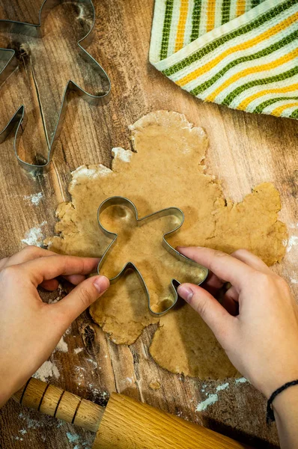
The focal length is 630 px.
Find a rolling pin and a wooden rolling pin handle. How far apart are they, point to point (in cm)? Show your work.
Rolling pin: pixel (121, 420), depth ~ 59.1 cm
Wooden rolling pin handle: pixel (60, 404), depth ~ 60.3 cm
Offset in the image plane ~ 6.0 cm
Depth offset = 60.3 - 59.1 = 1.2 cm
Straight-line distance = sqrt(offset in the image plane**2 + depth offset**2) = sqrt(6.0**2 + 1.2**2) = 6.1 cm
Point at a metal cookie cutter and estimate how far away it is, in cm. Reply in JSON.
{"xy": [165, 244], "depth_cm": 64.0}
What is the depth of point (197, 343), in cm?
64.6
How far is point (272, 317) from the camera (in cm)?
57.6
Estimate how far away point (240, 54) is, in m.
0.678
